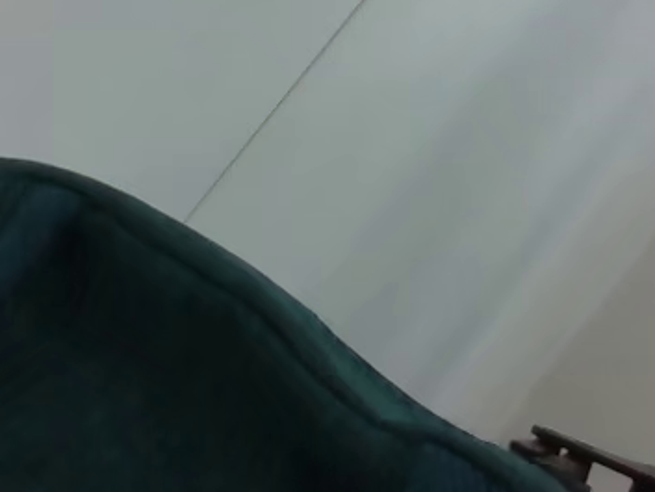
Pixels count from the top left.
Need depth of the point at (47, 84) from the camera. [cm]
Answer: 57.0 cm
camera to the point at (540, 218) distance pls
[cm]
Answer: 125.0 cm
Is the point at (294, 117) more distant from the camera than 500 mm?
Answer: yes
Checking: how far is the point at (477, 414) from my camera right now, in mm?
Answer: 1549 mm
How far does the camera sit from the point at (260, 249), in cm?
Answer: 83.9 cm
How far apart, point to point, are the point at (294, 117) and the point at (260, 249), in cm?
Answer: 12.2 cm
